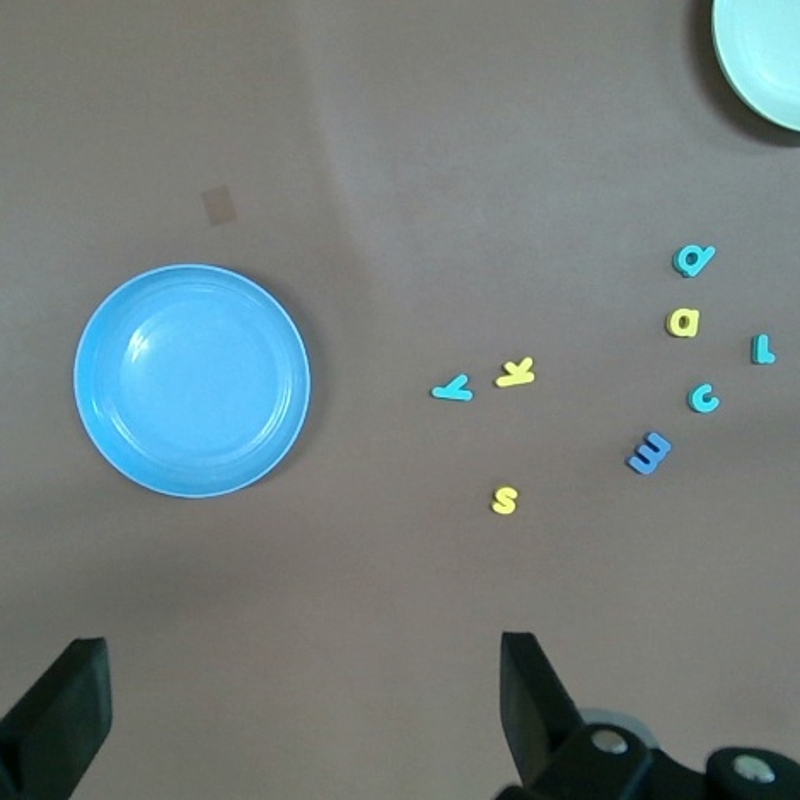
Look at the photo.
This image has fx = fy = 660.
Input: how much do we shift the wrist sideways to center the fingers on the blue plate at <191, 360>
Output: 128 mm to the left.
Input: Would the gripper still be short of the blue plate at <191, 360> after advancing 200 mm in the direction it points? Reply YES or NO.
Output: YES.
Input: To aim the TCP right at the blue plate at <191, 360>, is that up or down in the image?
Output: Up.
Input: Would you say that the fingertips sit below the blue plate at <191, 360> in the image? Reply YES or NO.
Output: YES.
